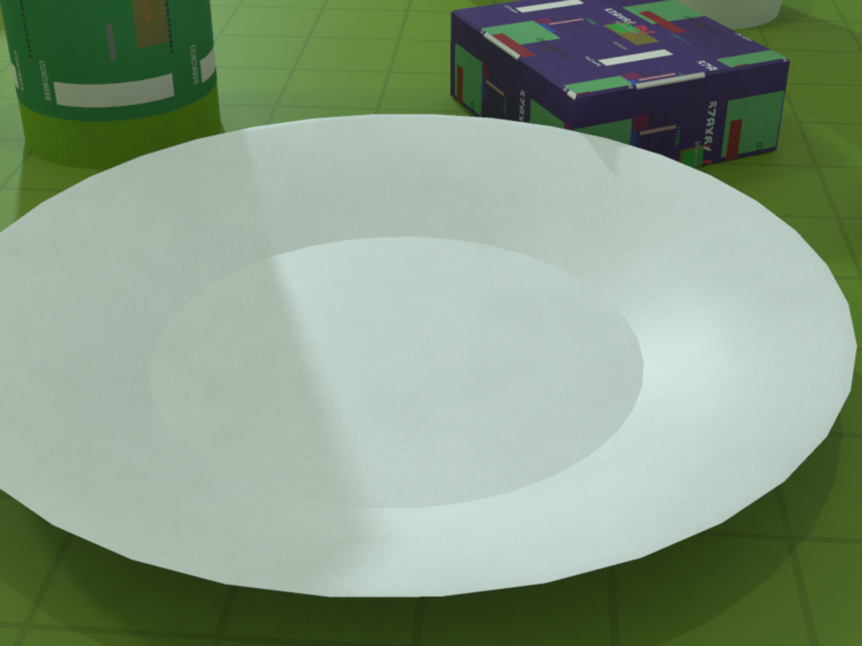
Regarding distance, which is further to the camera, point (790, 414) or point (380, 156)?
point (380, 156)

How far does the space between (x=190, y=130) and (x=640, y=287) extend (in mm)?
153

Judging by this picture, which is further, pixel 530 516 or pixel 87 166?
pixel 87 166

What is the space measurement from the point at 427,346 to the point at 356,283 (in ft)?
0.107

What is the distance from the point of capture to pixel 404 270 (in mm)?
317

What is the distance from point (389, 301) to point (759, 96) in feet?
0.458

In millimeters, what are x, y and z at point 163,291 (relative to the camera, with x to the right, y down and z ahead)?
(-63, -7, 304)

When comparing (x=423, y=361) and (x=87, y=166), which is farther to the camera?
(x=87, y=166)

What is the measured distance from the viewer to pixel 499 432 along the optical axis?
260mm

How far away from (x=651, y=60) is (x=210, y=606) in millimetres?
217

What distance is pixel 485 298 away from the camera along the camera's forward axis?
306mm

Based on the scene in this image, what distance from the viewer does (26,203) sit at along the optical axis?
0.358 m

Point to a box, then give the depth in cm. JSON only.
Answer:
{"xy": [621, 75], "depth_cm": 36.0}

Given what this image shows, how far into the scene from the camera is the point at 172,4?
0.362 metres

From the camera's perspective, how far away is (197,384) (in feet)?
0.902

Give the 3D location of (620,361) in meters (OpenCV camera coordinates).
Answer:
(0.042, 0.008, 0.282)

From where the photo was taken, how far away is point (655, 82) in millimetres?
356

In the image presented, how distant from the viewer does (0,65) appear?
450mm
